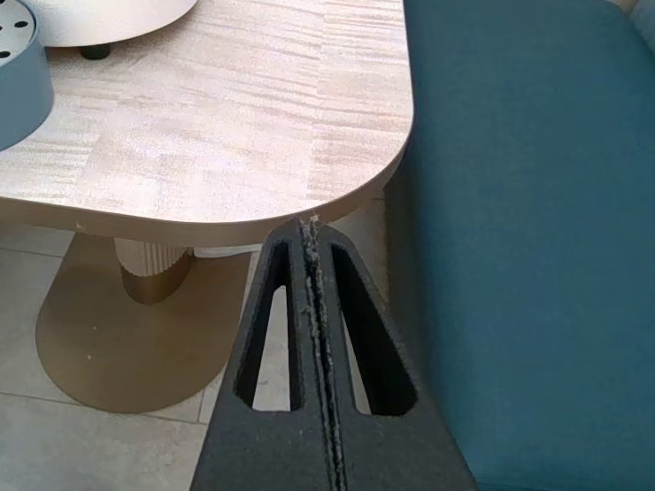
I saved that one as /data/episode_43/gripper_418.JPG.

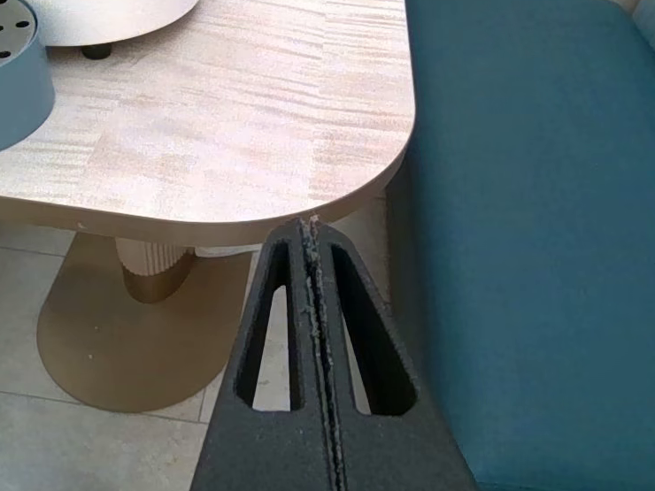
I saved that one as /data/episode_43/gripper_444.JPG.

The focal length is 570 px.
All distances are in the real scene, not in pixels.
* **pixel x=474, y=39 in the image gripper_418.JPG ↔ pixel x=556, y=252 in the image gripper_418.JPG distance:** 55.5 centimetres.
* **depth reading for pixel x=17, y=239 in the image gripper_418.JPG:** 120.1 centimetres.
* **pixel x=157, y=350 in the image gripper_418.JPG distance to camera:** 106.9 centimetres.
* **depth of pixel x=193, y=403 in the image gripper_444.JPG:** 102.8 centimetres.
